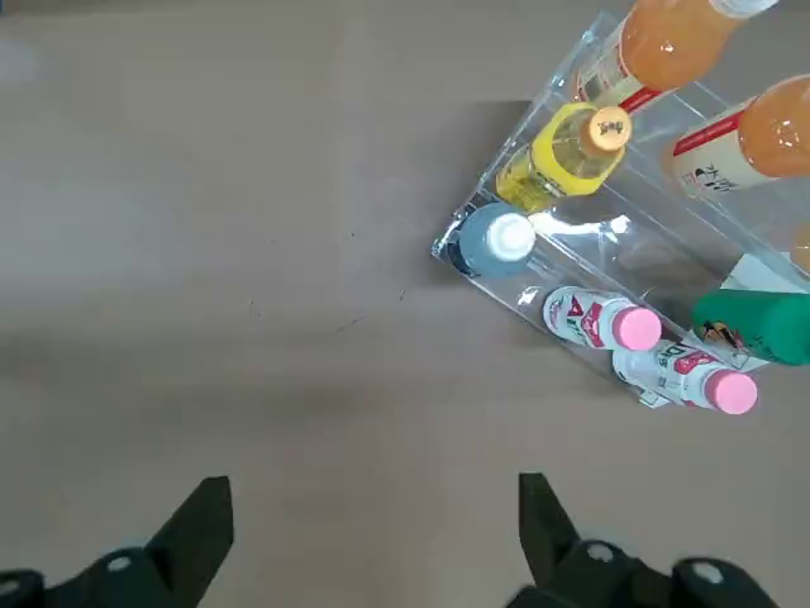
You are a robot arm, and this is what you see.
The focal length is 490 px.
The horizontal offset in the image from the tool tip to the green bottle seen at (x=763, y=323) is 32.6 cm to the right.
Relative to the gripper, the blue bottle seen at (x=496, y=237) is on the right.
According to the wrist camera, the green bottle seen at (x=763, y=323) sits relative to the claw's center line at 0.7 cm up.
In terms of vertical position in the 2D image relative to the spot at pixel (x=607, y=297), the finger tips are further down.
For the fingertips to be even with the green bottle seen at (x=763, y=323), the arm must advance 28.2 cm.
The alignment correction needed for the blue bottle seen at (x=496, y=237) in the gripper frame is 8.2 cm to the right and 8.2 cm up.
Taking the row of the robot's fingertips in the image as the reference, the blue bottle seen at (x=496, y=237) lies above it.
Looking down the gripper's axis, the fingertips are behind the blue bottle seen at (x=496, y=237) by 26.3 cm.
